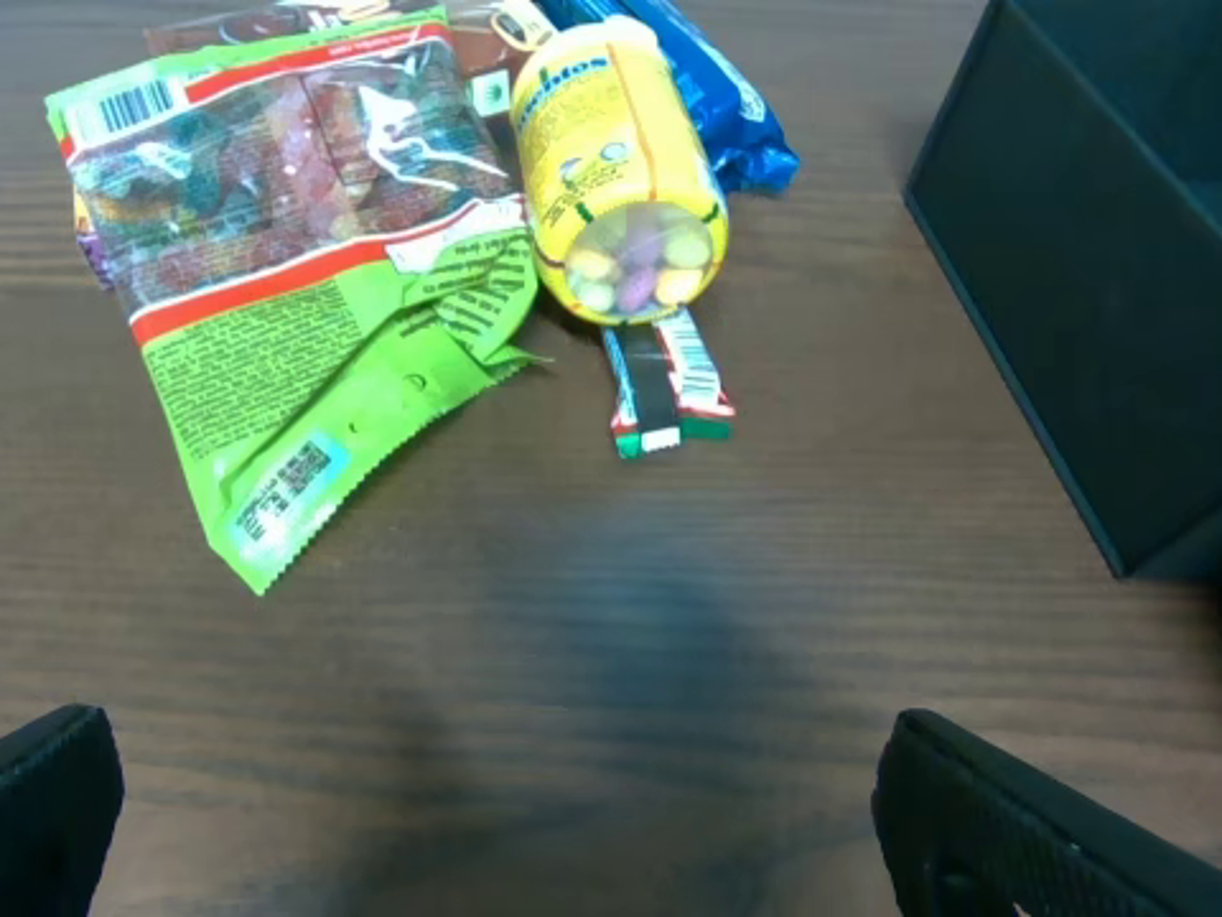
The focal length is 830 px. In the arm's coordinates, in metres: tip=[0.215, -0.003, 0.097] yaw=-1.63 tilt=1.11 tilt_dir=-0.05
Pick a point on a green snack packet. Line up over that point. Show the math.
Green snack packet: pixel (306, 202)
Where the gripper would land: (485, 915)
Gap right in the picture ≈ -0.057 m
Gap up in the picture ≈ 0.188 m
Picture right, in the arm's axes = (cos(yaw), sin(yaw)) = (cos(-1.63), sin(-1.63)) = (-0.059, -0.998)
Picture up, in the arm's axes = (-sin(yaw), cos(yaw)) = (0.998, -0.059)
Move = gap right * picture right + gap up * picture up = -0.057 * (-0.059, -0.998) + 0.188 * (0.998, -0.059) = (0.191, 0.046) m
New position = tip + move = (0.215, -0.003) + (0.191, 0.046) = (0.406, 0.043) m
Length of the move = sqrt(0.191^2 + 0.046^2) = 0.196 m
Lined up to begin with (within 0.02 m)? 0.196 >= 0.02, so no
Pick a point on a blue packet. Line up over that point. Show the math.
Blue packet: pixel (734, 118)
Where the gripper would land: (485, 915)
Gap right in the picture ≈ 0.090 m
Gap up in the picture ≈ 0.257 m
Picture right, in the arm's axes = (cos(yaw), sin(yaw)) = (cos(-1.63), sin(-1.63)) = (-0.059, -0.998)
Picture up, in the arm's axes = (-sin(yaw), cos(yaw)) = (0.998, -0.059)
Move = gap right * picture right + gap up * picture up = 0.090 * (-0.059, -0.998) + 0.257 * (0.998, -0.059) = (0.251, -0.105) m
New position = tip + move = (0.215, -0.003) + (0.251, -0.105) = (0.466, -0.108) m
Length of the move = sqrt(0.251^2 + (-0.105)^2) = 0.272 m
Lined up to begin with (within 0.02 m)? 0.272 >= 0.02, so no
